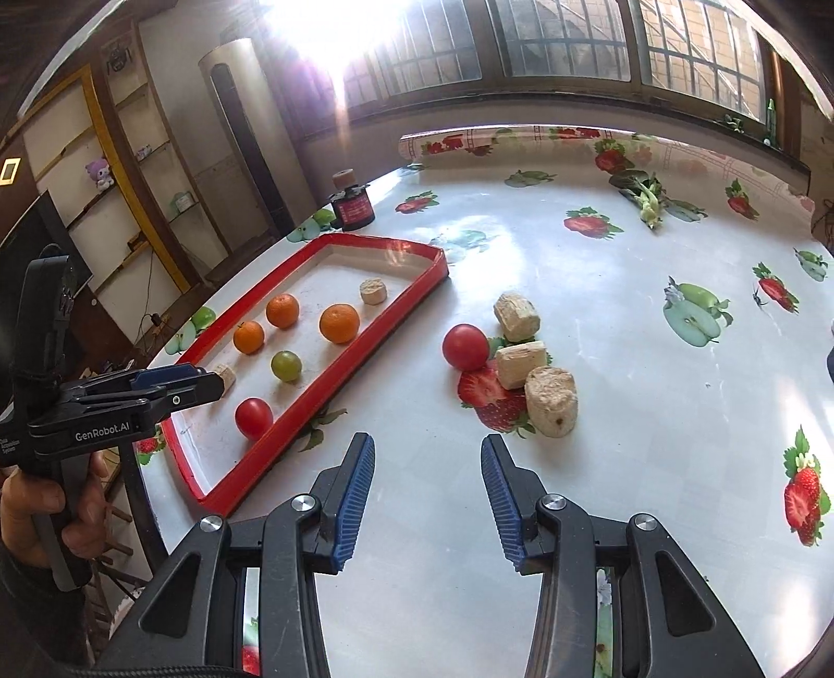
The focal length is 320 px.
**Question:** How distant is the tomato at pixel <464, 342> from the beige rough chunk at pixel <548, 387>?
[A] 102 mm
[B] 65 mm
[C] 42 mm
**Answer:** [B] 65 mm

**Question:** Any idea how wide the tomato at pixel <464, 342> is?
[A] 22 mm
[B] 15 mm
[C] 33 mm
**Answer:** [C] 33 mm

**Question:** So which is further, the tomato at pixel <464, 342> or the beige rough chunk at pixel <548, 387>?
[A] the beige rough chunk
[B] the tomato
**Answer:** [B] the tomato

